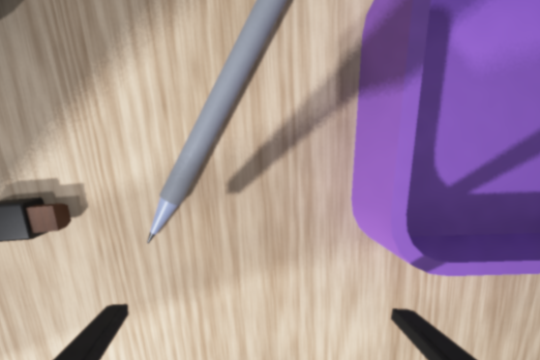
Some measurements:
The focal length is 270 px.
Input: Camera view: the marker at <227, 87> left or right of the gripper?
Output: My answer: left.
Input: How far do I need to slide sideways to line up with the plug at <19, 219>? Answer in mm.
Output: 109mm left to line up with the plug at <19, 219>.
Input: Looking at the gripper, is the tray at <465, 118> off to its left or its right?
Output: Right for the tray at <465, 118>.
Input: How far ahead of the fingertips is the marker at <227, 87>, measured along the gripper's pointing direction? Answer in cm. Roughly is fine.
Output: The marker at <227, 87>: 4cm.
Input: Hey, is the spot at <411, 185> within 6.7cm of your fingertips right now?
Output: Nope.
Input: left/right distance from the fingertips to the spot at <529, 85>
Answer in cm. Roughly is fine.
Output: Close to 13cm right.
